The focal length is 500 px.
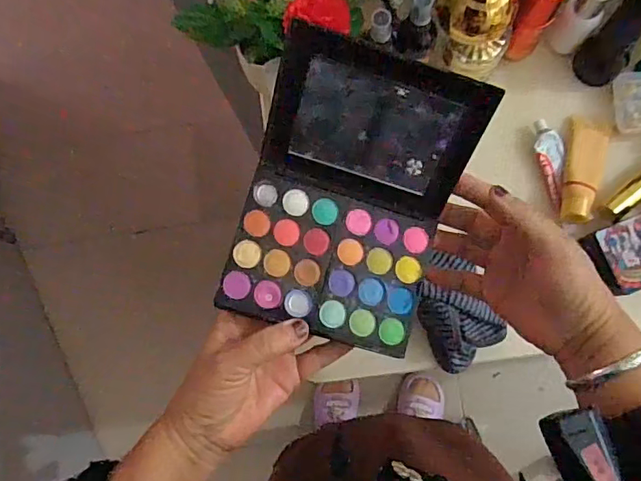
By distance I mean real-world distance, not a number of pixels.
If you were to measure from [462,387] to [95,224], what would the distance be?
1277 mm

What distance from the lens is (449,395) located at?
124.4cm

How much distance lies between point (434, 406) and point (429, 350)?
2.471 ft

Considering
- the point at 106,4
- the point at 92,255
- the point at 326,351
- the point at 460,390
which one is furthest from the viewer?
the point at 106,4

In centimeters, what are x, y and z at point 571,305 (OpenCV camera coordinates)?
(17.0, 4.4, 33.6)

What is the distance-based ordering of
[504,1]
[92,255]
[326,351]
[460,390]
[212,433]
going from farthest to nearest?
[92,255], [460,390], [504,1], [326,351], [212,433]

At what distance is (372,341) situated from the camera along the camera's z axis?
0.361 meters

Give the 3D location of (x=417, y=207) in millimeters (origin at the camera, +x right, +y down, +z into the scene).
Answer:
(71, -24, 372)

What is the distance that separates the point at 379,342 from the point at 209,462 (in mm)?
149

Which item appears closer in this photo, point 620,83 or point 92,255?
point 620,83

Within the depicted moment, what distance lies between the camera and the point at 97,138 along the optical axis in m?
1.793

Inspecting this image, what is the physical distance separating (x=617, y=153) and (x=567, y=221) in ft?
0.303

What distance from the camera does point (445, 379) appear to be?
4.115ft

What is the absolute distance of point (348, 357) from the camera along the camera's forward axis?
1.841 feet

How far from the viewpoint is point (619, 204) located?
52.0cm

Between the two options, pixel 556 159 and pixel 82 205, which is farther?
pixel 82 205

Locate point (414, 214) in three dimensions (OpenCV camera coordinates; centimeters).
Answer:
(7.0, -1.9, 37.4)

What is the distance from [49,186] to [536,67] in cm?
157.2

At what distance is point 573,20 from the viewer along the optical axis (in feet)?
1.704

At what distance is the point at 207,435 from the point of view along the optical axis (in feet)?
1.133

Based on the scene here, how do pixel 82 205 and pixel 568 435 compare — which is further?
pixel 82 205

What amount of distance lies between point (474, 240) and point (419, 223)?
6.1 centimetres

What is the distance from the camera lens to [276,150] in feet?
1.202
